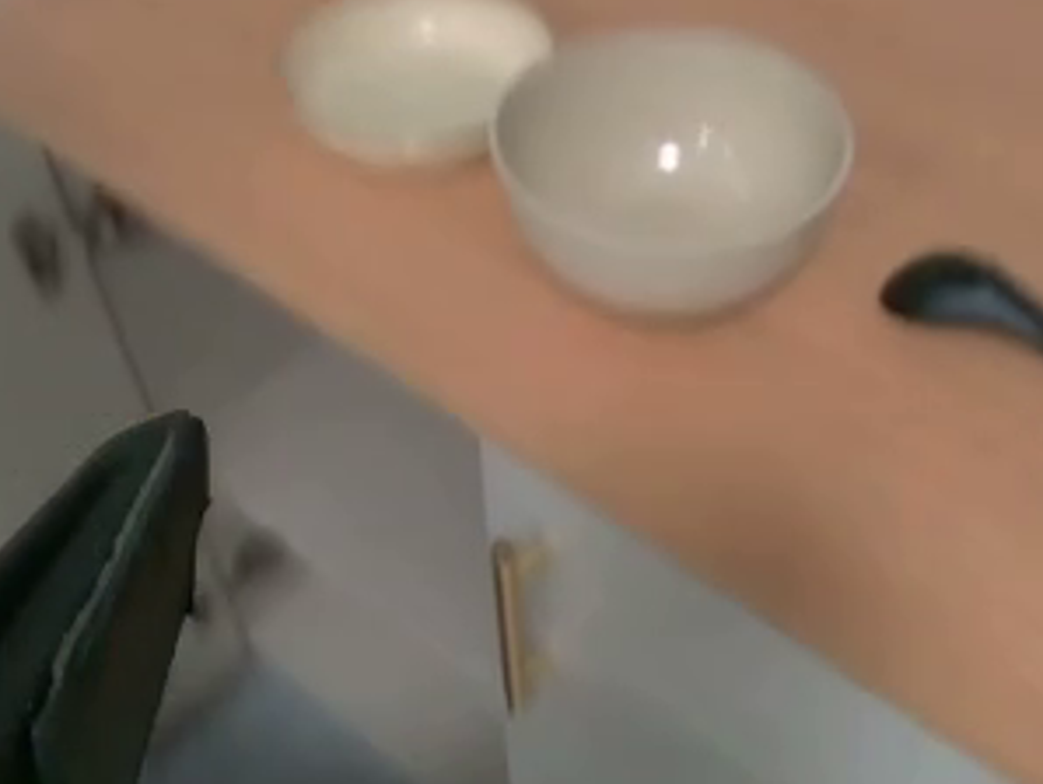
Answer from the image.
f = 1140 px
Measure the width of the bowl located at (673, 134) from the image. No need to be exact.
14 cm

How far is the bowl located at (673, 134) from me, looking through this camera? No need to be exact.
52 cm

